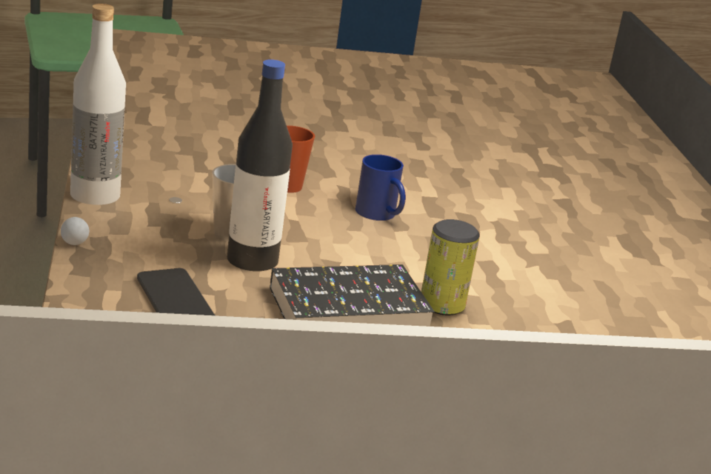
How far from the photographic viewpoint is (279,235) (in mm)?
1755

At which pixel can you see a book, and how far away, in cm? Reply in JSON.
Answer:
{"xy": [350, 295], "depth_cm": 166.6}

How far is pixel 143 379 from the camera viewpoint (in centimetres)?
123.3

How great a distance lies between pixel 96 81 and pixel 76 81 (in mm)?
35

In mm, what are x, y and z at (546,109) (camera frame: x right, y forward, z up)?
(395, 2538, 265)

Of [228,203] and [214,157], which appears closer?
[228,203]

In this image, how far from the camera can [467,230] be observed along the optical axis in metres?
1.687

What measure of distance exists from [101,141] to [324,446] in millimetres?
731

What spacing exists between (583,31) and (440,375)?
338.5 centimetres

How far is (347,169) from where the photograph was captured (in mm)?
2123

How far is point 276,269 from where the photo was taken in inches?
66.98

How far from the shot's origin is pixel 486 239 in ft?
6.401

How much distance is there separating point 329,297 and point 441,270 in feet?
0.526

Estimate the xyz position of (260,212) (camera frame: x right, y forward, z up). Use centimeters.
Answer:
(-13.3, 171.4, 3.4)

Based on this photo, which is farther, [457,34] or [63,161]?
[457,34]

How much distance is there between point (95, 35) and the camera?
1.780 meters

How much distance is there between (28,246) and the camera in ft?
10.661

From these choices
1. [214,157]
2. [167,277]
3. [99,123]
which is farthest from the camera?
[214,157]

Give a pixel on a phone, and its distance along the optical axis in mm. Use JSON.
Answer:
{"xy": [173, 292], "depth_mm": 1658}
